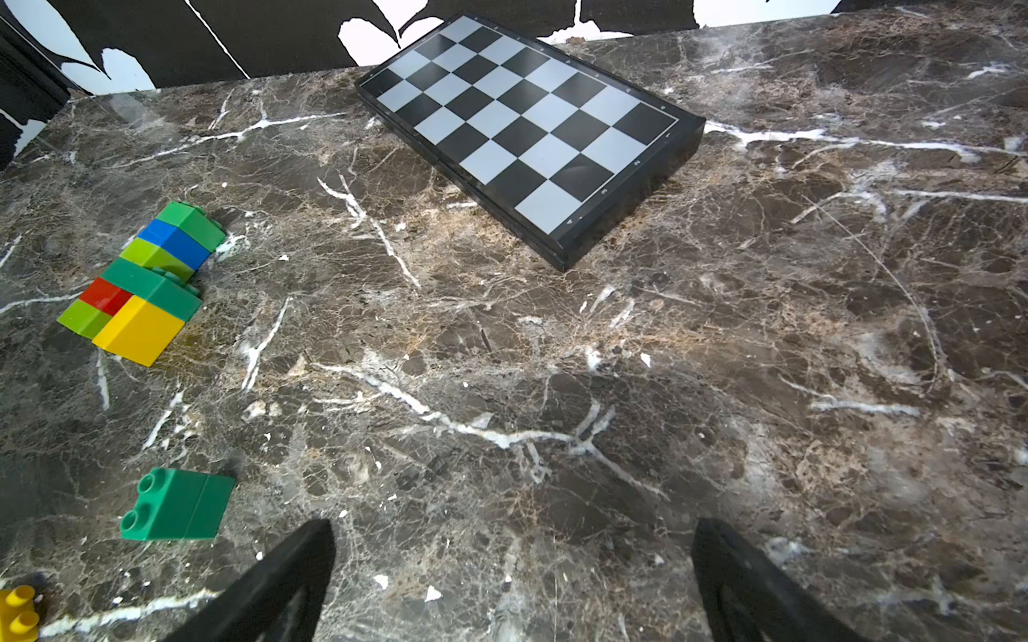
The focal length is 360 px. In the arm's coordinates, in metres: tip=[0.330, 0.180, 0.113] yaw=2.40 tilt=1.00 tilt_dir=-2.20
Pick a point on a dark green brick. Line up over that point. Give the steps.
Dark green brick: pixel (178, 506)
Going straight down, the gripper lands at: (545, 544)
Error right in the image ≈ -0.190 m
Error up in the image ≈ 0.015 m
Image right, in the arm's axes = (cos(yaw), sin(yaw)) = (cos(2.40), sin(2.40)) = (-0.737, 0.675)
Image up, in the arm's axes = (-sin(yaw), cos(yaw)) = (-0.675, -0.737)
Move = error right × image right + error up × image up = -0.190 × (-0.737, 0.675) + 0.015 × (-0.675, -0.737) = (0.130, -0.139) m
Goal = tip + move = (0.330, 0.180) + (0.130, -0.139) = (0.460, 0.041) m
Length of the move = √(0.130² + (-0.139)²) = 0.190 m
Lined up before the move (within 0.02 m)? 0.190 ≥ 0.02, so no
